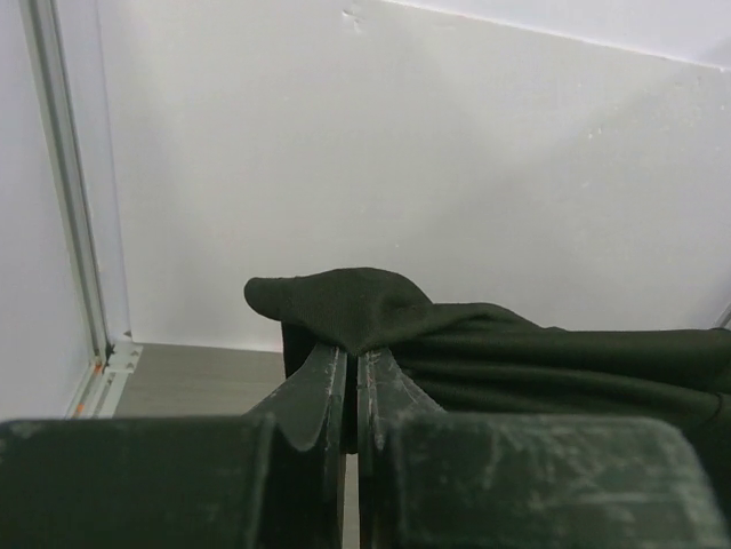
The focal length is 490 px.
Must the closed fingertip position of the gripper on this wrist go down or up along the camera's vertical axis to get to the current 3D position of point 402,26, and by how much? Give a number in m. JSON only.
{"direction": "up", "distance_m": 0.344}

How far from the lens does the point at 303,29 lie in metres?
0.637

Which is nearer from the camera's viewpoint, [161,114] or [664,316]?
[161,114]

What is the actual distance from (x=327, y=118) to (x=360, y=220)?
171mm

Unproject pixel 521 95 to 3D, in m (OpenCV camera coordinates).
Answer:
(0.224, -0.257, 0.711)

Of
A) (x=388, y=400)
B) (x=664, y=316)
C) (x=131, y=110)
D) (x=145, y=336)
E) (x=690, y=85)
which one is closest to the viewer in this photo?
(x=388, y=400)

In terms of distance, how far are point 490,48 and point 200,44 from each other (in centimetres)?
38.7

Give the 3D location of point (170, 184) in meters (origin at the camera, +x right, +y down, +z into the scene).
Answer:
(-0.294, -0.135, 0.737)

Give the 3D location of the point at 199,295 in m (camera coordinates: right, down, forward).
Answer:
(-0.288, 0.037, 0.849)

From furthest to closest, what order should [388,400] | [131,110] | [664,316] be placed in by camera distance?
[664,316], [131,110], [388,400]

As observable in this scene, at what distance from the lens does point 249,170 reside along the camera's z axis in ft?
2.414

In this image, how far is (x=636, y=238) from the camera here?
34.17 inches

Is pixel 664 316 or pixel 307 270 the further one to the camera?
pixel 664 316

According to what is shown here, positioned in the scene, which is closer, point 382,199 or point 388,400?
point 388,400

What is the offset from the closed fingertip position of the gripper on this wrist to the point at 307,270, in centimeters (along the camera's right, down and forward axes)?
(-9.3, -2.6, 69.0)

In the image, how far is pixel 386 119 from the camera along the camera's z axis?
71.2 cm

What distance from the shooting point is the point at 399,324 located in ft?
0.441

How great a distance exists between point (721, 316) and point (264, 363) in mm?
910

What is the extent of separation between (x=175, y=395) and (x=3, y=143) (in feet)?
1.422

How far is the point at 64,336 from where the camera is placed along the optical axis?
2.408ft

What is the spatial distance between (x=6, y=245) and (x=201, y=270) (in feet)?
0.984

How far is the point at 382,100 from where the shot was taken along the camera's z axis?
0.697 m

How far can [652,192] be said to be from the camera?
819 millimetres

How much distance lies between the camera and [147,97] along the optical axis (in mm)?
667

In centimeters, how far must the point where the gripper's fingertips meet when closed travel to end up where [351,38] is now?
59.9

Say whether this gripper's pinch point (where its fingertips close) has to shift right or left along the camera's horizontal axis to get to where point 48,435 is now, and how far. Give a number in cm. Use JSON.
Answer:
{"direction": "left", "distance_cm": 1.6}

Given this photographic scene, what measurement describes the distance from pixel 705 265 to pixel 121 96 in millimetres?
1023
